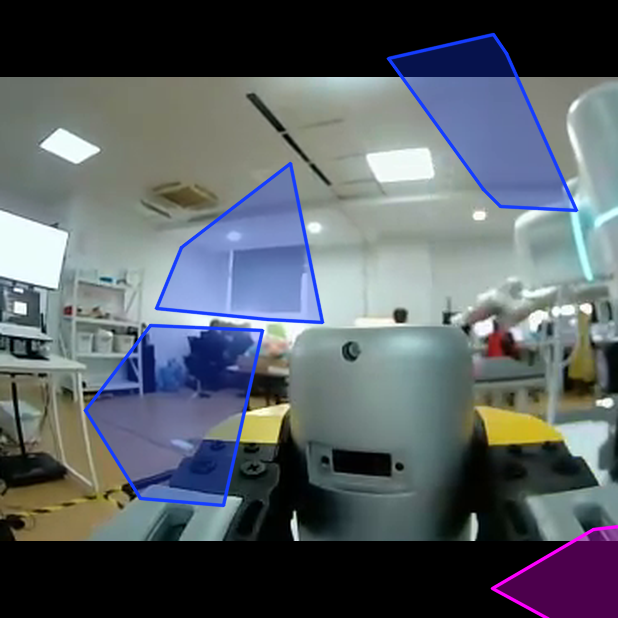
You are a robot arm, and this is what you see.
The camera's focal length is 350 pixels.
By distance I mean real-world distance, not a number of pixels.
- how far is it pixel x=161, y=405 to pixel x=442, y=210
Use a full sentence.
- A string stretched from pixel x=161, y=405 to pixel x=442, y=210 would measure 4.28 metres.
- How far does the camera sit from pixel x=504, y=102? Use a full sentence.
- The range from the camera to pixel x=504, y=102 is 2.01 metres.
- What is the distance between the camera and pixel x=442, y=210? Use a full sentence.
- The z-distance from the camera to pixel x=442, y=210 is 4.09 metres.
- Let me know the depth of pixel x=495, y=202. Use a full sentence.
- Seen from the camera, pixel x=495, y=202 lies at a depth of 3.71 metres.
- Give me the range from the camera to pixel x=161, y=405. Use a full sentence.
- The distance between the camera and pixel x=161, y=405 comes out to 3.98 metres.
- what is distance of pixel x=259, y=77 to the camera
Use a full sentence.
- The range from the camera to pixel x=259, y=77 is 2.05 metres.
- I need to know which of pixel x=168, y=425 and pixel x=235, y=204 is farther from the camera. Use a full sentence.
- Looking at pixel x=168, y=425 and pixel x=235, y=204, the one further back is pixel x=235, y=204.
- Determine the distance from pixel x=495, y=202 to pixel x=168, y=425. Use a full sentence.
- The Euclidean distance from pixel x=495, y=202 to pixel x=168, y=425 measures 4.47 metres.
